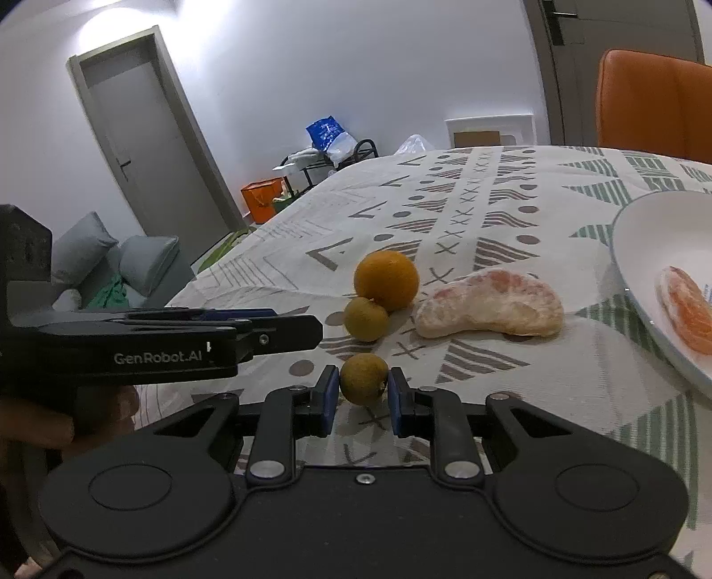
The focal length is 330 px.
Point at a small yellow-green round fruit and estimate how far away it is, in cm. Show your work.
Location: (364, 378)
Edge pixels: (356, 404), (369, 353)
Size in the image = sqrt((369 - 356)**2 + (404 - 353)**2) = 53 px
Real size ~ 2.2 cm
Depth = focal length * real size / size in the image = 330 * 2.2 / 53 = 13.7 cm
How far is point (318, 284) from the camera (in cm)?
27.6
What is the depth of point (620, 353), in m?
0.134
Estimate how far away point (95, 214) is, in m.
1.627
